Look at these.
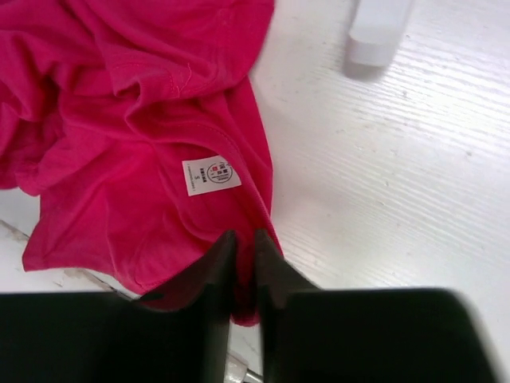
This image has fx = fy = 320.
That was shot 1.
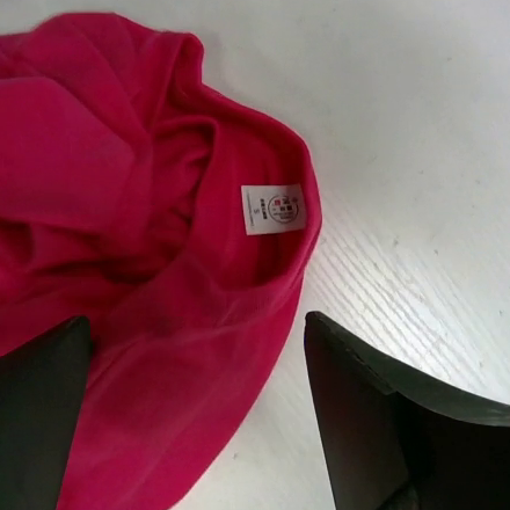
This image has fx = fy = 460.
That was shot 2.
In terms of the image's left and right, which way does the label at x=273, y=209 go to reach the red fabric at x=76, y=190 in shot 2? Left
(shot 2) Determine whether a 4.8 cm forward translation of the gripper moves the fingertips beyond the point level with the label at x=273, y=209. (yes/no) No
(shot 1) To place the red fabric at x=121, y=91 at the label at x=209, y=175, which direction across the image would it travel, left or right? Right
